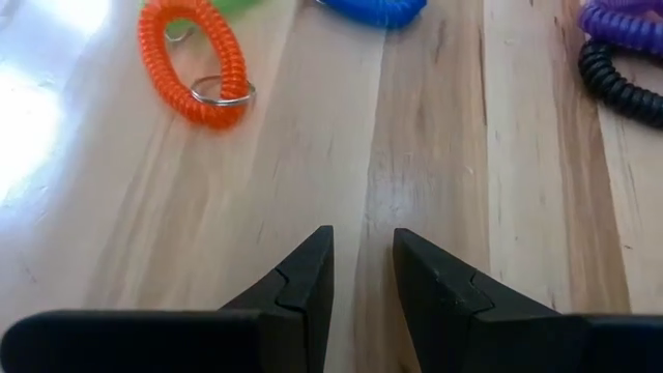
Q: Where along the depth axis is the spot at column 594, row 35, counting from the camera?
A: 13.5 centimetres
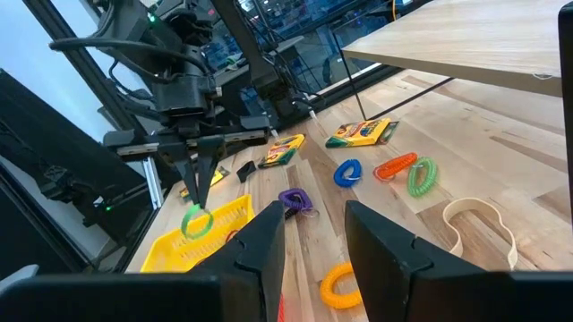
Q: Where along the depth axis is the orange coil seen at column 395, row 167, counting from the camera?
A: 37.7 centimetres
